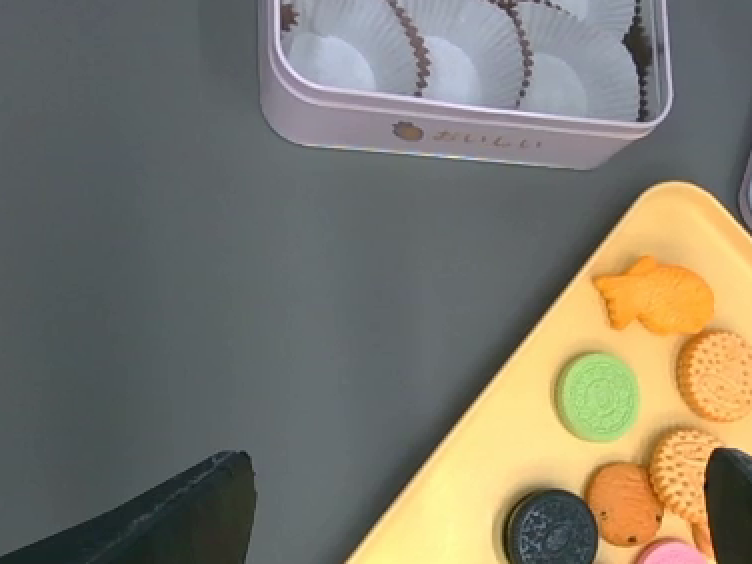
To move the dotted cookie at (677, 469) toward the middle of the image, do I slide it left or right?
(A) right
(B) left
(B) left
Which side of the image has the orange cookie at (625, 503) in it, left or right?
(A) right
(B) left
(A) right
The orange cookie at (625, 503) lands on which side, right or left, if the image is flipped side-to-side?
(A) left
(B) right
(A) left
